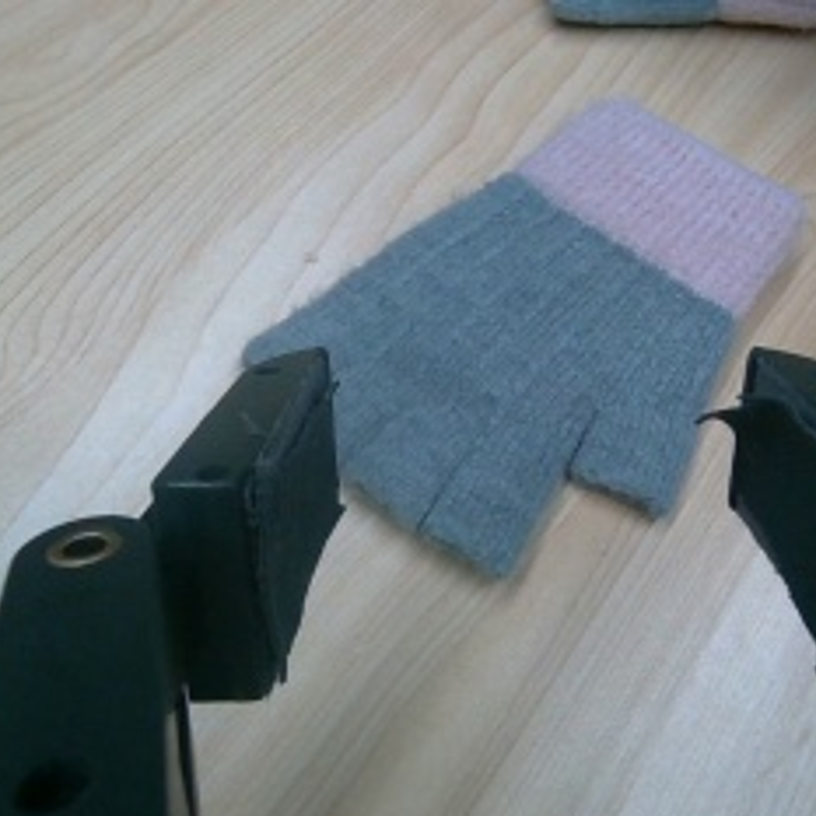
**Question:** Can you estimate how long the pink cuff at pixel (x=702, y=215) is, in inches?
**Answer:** about 3.1 inches

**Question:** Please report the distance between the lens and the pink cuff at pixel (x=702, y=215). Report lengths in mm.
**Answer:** about 228 millimeters

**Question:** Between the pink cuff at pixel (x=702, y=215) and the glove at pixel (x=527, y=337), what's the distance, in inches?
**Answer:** about 2.7 inches

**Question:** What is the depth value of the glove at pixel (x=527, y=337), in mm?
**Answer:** about 208 millimeters

